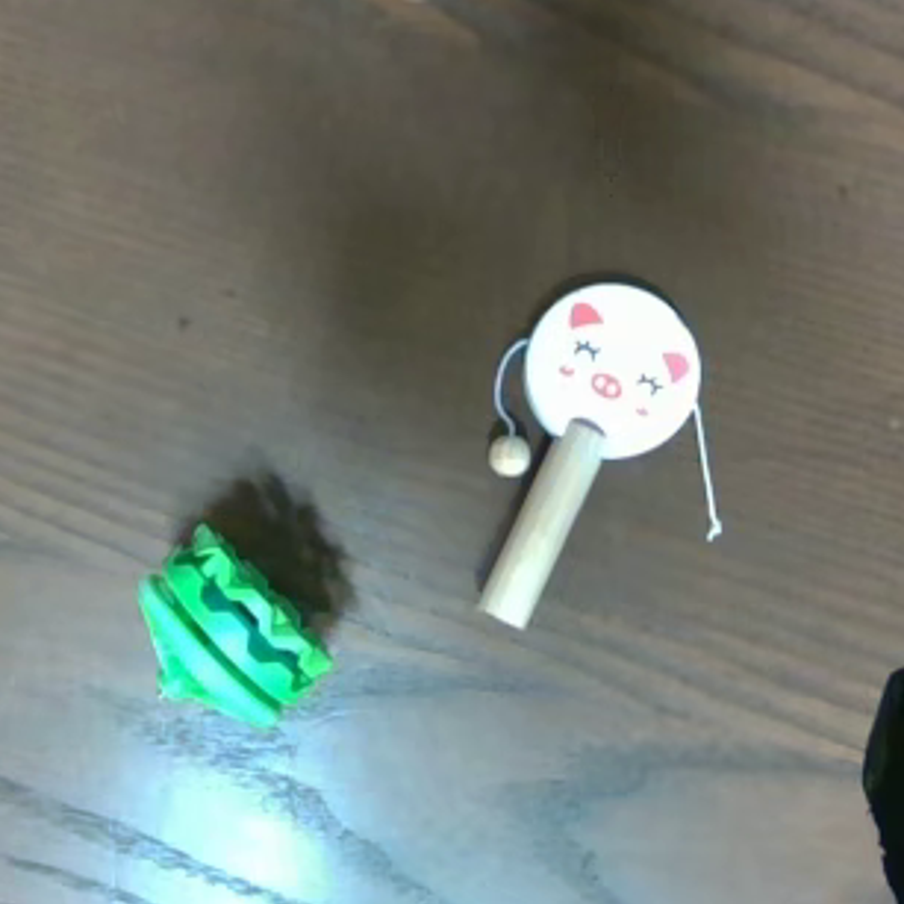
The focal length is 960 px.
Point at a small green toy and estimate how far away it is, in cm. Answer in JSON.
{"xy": [245, 661], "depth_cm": 22.9}
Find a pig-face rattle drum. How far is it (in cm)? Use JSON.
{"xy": [611, 351], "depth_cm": 27.5}
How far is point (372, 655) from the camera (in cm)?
27.6
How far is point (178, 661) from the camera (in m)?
0.235
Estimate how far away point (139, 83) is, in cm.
29.4
